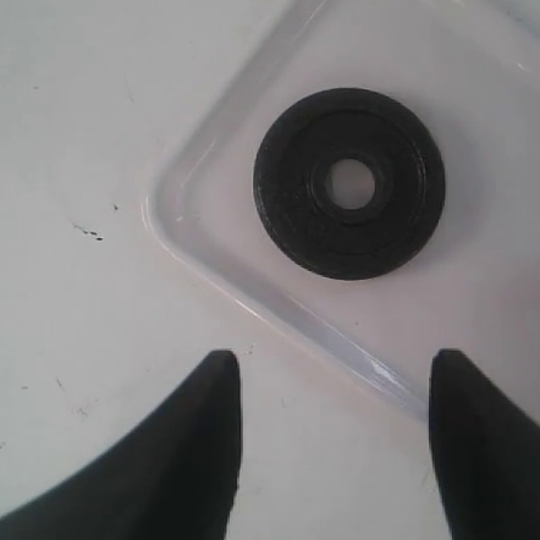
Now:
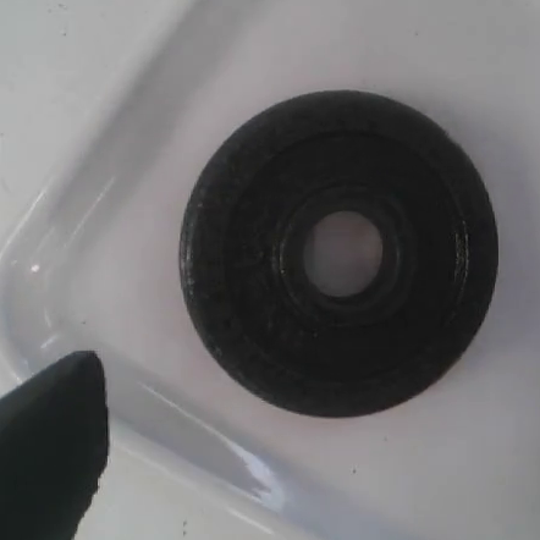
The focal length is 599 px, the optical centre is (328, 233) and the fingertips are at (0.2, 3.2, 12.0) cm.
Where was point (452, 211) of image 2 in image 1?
[416, 159]
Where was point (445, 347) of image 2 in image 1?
[412, 240]
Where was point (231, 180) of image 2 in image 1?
[283, 135]
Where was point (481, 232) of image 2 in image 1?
[433, 172]
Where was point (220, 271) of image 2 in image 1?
[276, 186]
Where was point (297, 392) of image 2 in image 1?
[320, 261]
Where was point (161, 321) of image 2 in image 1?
[241, 219]
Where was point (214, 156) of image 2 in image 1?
[275, 122]
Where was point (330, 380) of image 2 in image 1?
[340, 256]
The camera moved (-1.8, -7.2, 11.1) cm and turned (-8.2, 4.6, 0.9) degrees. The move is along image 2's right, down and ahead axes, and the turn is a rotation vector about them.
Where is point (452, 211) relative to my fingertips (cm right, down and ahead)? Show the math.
Same point in image 1: (416, 159)
Lens distortion: small
With the camera's turn undone = (416, 159) rotated by (8.2, -4.6, -0.9) degrees = (367, 70)
Shift in y = 70 - 211 = -141 px
Pixels from centre = 70 - 233 = -163 px
Depth = (focal length * move down - pixels from centre * move ahead) / shift = (599 * (-7.2) - (-163) * 11.1) / (-141) = (-4312.8 - (-1809.3)) / (-141) = -2503.5 / (-141) = 17.8 cm
Right of the camera = (x - centre x) * depth / focal length = (452 - 328) * 17.8 / 599 = 3.7 cm
Down from the camera = (y - centre y) * depth / focal length = (211 - 233) * 17.8 / 599 = -0.7 cm
Offset = (right, down, depth) - fingertips = (3.7, -0.7, 17.8) - (0.2, 3.2, 12.0) = (3.5, -3.9, 5.8) cm
Between the fingers? no
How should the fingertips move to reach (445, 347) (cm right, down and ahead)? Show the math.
Same point in image 1: (412, 240)
Lens distortion: small
With the camera's turn undone = (412, 240) rotated by (8.2, -4.6, -0.9) degrees = (363, 153)
Shift in y = 153 - 347 = -194 px
Pixels from centre = 153 - 233 = -80 px
Depth = (focal length * move down - pixels from centre * move ahead) / shift = (599 * (-7.2) - (-80) * 11.1) / (-194) = (-4312.8 - (-888)) / (-194) = -3424.8 / (-194) = 17.7 cm
Right of the camera = (x - centre x) * depth / focal length = (445 - 328) * 17.7 / 599 = 3.5 cm
Down from the camera = (y - centre y) * depth / focal length = (347 - 233) * 17.7 / 599 = 3.4 cm
Offset = (right, down, depth) - fingertips = (3.5, 3.4, 17.7) - (0.2, 3.2, 12.0) = (3.3, 0.2, 5.7) cm
Between the fingers? no
